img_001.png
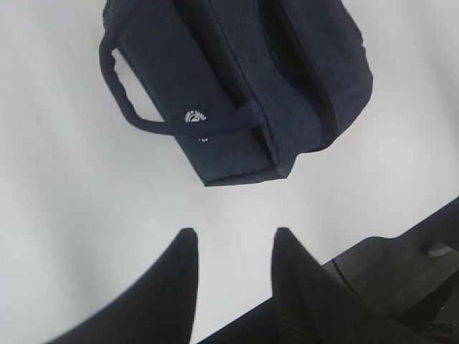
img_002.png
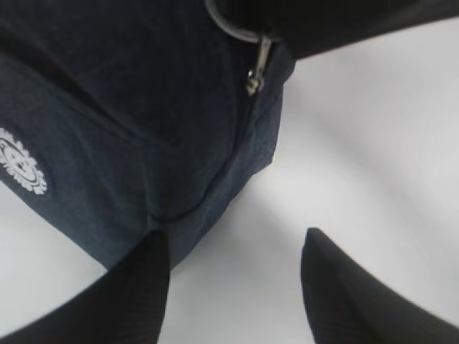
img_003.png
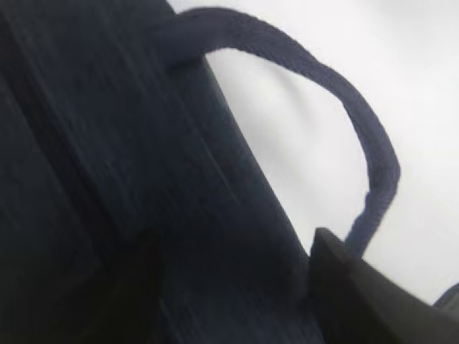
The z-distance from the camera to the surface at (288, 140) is 11.9 inches.
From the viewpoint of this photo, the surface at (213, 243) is 4.9 inches away.
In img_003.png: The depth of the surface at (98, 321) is 2.7 inches.
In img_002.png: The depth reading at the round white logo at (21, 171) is 5.9 inches.
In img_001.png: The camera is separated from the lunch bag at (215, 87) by 11.9 inches.
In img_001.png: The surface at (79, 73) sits 15.0 inches from the camera.
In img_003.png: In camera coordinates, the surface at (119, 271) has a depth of 3.5 inches.
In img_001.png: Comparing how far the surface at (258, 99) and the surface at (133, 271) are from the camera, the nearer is the surface at (258, 99).
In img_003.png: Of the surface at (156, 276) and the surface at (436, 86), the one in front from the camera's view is the surface at (156, 276).
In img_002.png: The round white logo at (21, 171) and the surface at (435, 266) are 8.9 inches apart.
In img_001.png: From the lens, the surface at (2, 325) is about 13.5 inches away.
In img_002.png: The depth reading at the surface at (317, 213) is 8.7 inches.
